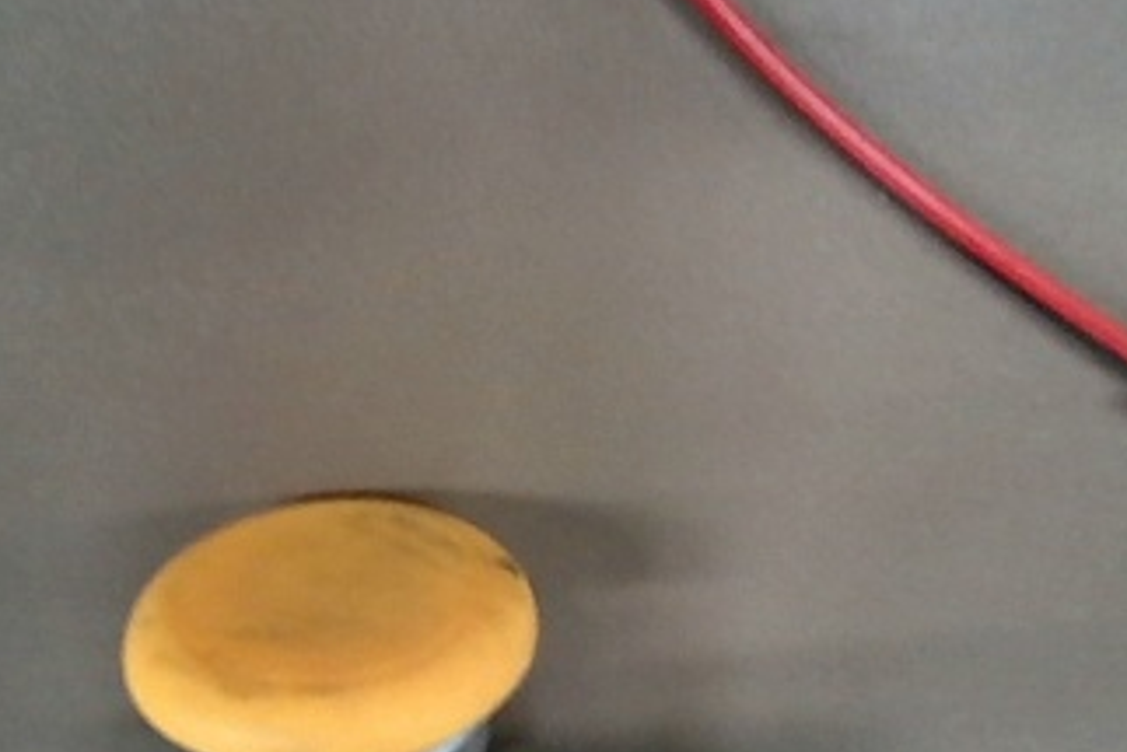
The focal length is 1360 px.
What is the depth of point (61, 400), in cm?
14.1
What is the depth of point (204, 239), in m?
0.134
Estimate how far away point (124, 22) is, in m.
0.126
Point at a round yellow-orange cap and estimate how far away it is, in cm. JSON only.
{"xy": [330, 638], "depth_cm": 12.7}
